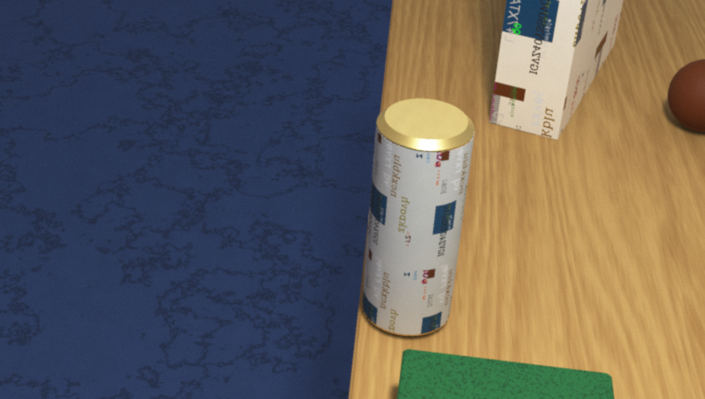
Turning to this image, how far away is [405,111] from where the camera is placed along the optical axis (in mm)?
591

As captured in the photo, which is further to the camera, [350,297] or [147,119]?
[147,119]

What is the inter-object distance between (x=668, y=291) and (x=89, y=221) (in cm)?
131.2

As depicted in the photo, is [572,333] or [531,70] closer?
[572,333]

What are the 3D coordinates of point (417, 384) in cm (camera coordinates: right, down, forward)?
(3.3, 9.3, 55.2)

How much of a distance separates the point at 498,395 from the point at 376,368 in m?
0.091

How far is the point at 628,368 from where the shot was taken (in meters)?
0.628

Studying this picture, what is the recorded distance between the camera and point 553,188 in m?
0.786

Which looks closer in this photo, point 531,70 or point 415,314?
point 415,314

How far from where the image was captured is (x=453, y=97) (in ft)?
2.931

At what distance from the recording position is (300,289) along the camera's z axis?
67.49 inches

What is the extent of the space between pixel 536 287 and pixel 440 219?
0.125 m

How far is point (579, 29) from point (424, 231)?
0.280m

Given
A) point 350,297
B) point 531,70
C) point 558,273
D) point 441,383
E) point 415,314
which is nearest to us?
point 441,383

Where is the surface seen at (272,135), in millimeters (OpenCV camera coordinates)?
(-155, -123, 2106)

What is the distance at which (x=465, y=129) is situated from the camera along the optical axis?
578mm

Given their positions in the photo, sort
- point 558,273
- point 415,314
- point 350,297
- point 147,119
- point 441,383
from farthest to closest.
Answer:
point 147,119 → point 350,297 → point 558,273 → point 415,314 → point 441,383

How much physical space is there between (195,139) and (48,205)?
33.1 cm

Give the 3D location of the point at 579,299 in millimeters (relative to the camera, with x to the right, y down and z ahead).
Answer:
(141, 62, 680)

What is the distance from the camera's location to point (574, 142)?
0.843 metres

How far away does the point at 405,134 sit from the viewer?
0.571 meters

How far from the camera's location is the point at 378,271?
62.0cm

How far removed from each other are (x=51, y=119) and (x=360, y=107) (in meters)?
0.609
